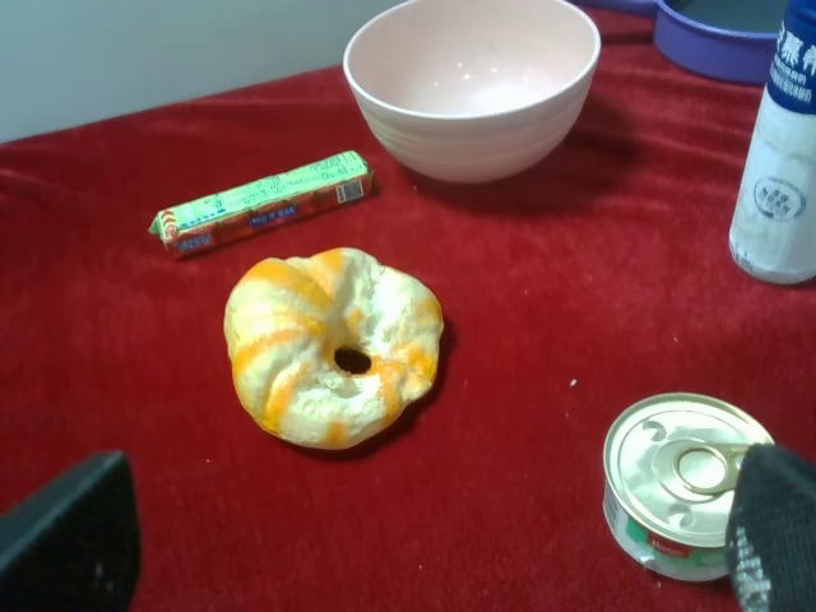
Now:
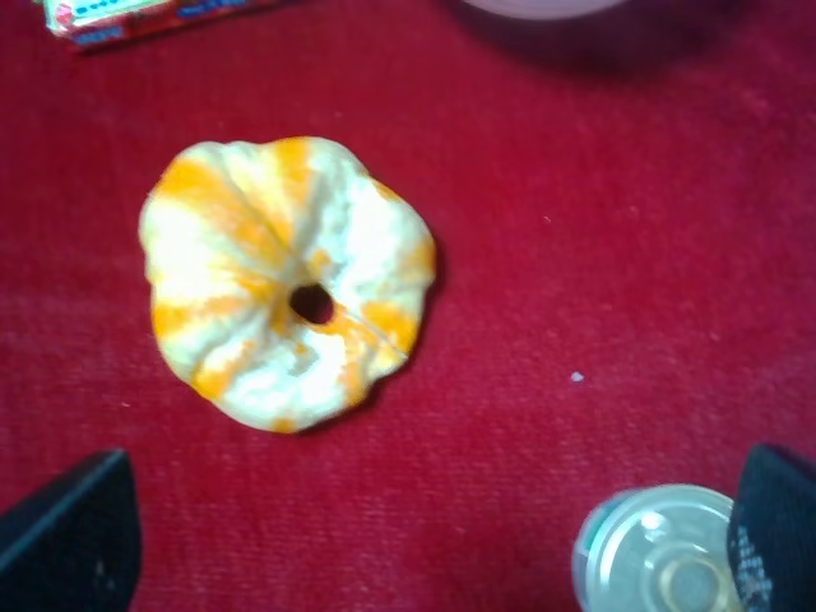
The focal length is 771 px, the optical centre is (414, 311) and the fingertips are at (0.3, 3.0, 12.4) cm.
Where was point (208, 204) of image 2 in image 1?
[273, 274]
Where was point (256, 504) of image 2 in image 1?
[319, 517]
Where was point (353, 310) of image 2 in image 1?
[385, 355]
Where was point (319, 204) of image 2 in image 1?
[352, 276]
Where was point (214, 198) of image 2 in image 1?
[277, 272]
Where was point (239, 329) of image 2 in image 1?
[298, 353]
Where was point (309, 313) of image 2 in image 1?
[350, 367]
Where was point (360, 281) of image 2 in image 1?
[386, 326]
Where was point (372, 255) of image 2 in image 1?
[394, 308]
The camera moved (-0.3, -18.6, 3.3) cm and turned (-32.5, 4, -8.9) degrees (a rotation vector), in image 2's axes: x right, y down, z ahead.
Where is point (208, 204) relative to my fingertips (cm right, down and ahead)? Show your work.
Match in image 1: (273, 274)
Lens distortion: small
With the camera's turn undone = (273, 274) rotated by (32.5, -4, 8.9) degrees = (225, -273)
Disparity in y = -273 - 204 = -477 px
Pixels from centre = -273 - 311 = -584 px
Depth = (focal length * move down - pixels from centre * move ahead) / disparity = (771 * (-18.6) - (-584) * 3.3) / (-477) = (-14340.6 - (-1927.2)) / (-477) = -12413.4 / (-477) = 26.0 cm
Right of the camera = (x - centre x) * depth / focal length = (208 - 414) * 26.0 / 771 = -6.9 cm
Down from the camera = (y - centre y) * depth / focal length = (204 - 311) * 26.0 / 771 = -3.6 cm
Offset = (right, down, depth) - fingertips = (-6.9, -3.6, 26.0) - (0.3, 3.0, 12.4) = (-7.2, -6.6, 13.6) cm
If I closed now, would that point be between the fingertips? no
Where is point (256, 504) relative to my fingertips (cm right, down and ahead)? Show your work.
Match in image 1: (319, 517)
Lens distortion: small
With the camera's turn undone = (319, 517) rotated by (32.5, -4, 8.9) degrees = (264, 46)
Disparity in y = 46 - 504 = -458 px
Pixels from centre = 46 - 311 = -265 px
Depth = (focal length * move down - pixels from centre * move ahead) / disparity = (771 * (-18.6) - (-265) * 3.3) / (-458) = (-14340.6 - (-874.5)) / (-458) = -13466.1 / (-458) = 29.4 cm
Right of the camera = (x - centre x) * depth / focal length = (256 - 414) * 29.4 / 771 = -6.0 cm
Down from the camera = (y - centre y) * depth / focal length = (504 - 311) * 29.4 / 771 = 7.4 cm
Offset = (right, down, depth) - fingertips = (-6.0, 7.4, 29.4) - (0.3, 3.0, 12.4) = (-6.3, 4.4, 17.0) cm
If I closed now, would that point be between the fingertips? no
